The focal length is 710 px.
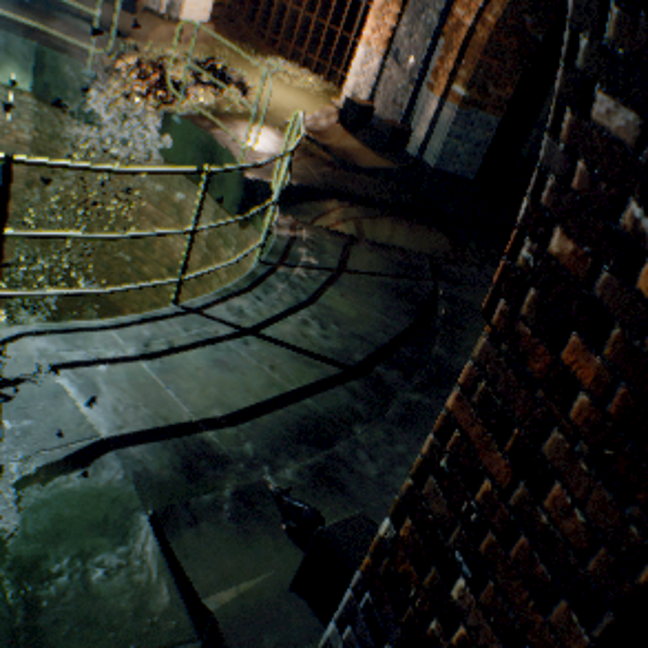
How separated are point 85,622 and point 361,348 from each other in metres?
3.70

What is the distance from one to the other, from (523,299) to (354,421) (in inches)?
158

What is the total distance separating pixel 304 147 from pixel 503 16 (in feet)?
11.7

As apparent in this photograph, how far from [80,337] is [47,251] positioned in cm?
783

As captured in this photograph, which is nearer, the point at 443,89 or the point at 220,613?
the point at 220,613

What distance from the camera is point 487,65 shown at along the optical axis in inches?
440

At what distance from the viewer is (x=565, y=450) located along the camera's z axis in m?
1.63

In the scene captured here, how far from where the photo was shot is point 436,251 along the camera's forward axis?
10.3 metres

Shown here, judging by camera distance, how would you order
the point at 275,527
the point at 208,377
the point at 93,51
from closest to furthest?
1. the point at 275,527
2. the point at 208,377
3. the point at 93,51

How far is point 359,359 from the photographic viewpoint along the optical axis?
654 centimetres

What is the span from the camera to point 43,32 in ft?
37.9

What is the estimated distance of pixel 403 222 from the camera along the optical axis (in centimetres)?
1089

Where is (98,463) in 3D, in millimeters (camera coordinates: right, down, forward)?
(-1333, 865, 4504)

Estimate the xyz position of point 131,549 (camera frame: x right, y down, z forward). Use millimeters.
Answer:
(-1037, 1258, 4018)

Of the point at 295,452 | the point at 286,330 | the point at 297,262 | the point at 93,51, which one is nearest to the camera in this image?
the point at 295,452

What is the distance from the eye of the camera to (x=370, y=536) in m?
3.57

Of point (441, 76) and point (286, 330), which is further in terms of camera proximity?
point (441, 76)

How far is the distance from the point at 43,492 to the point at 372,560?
8.37 ft

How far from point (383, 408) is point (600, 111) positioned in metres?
4.68

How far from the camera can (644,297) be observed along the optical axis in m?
1.37

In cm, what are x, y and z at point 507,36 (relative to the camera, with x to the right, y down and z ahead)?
(284, -434, 1095)

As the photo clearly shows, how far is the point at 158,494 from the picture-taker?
439 centimetres

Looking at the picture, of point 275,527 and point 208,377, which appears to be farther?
point 208,377
